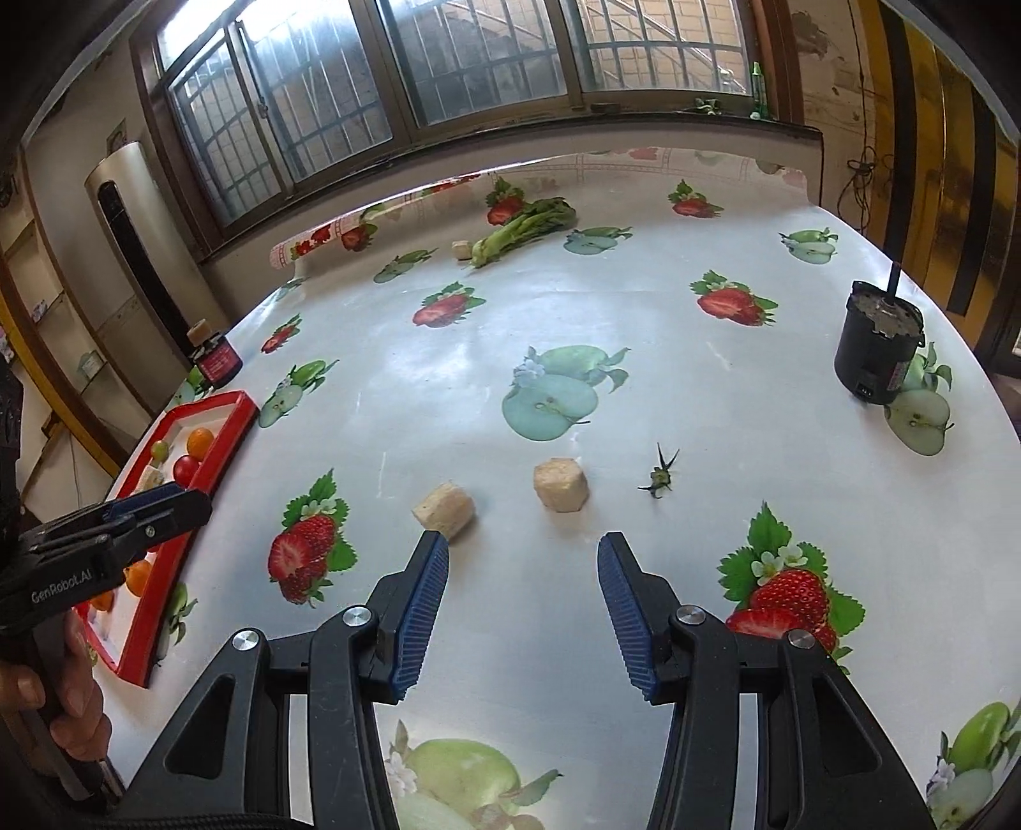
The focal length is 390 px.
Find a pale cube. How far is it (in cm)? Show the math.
Position in the image: (445, 508)
Edge pixels: (425, 529), (468, 493)
Apparent span = √((468 − 425)² + (529 − 493)²) = 56 px
Real span ≈ 2.8 cm
Distance from the camera = focal length × real span / apparent span = 390 × 2.8 / 56 = 19.5 cm
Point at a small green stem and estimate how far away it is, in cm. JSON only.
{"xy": [661, 476], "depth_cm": 19.6}
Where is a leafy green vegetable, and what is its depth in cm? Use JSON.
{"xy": [521, 230], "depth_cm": 42.9}
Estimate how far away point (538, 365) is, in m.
0.276
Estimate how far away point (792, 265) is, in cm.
31.0
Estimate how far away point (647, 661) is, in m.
0.071
